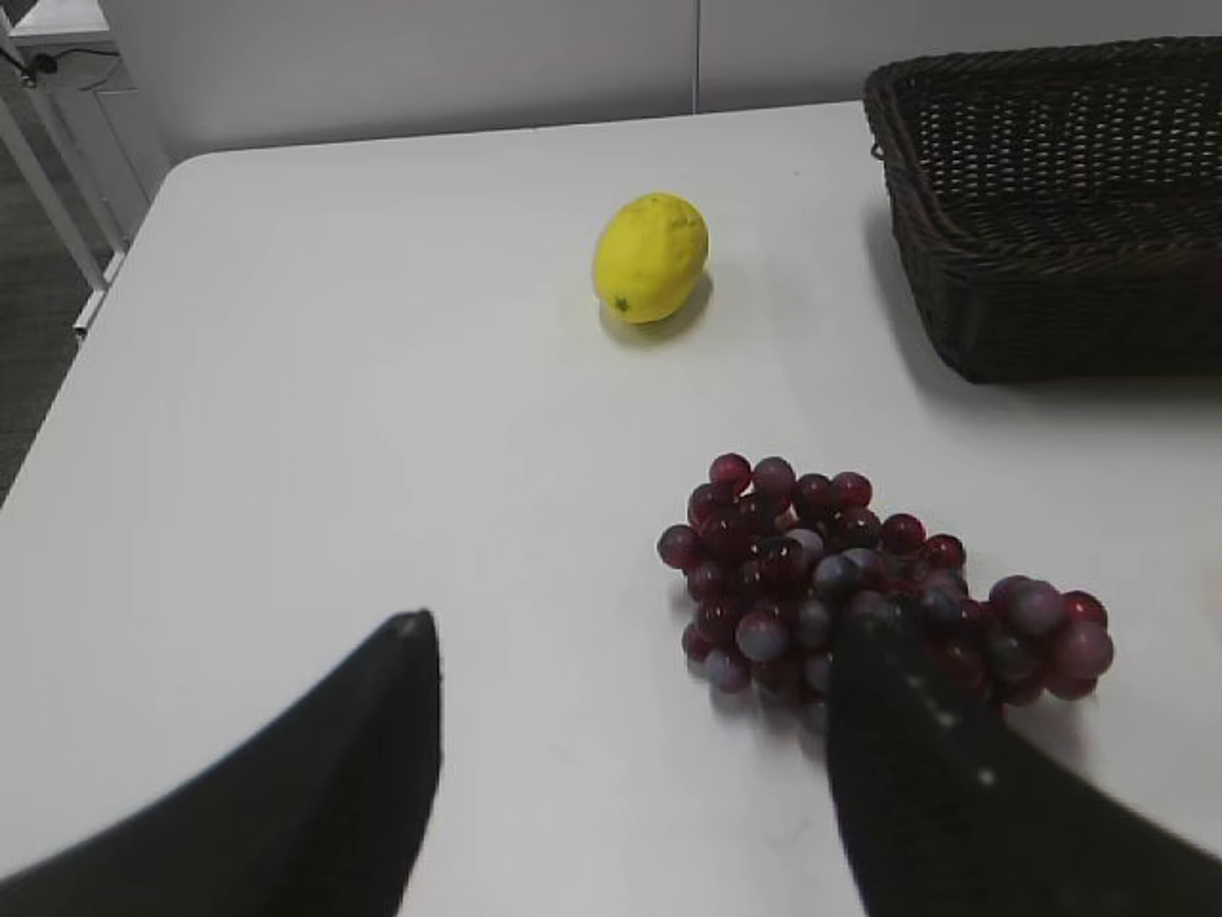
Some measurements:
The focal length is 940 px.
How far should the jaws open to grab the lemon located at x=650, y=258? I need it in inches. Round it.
~2 in

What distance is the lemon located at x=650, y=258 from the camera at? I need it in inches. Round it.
~19 in

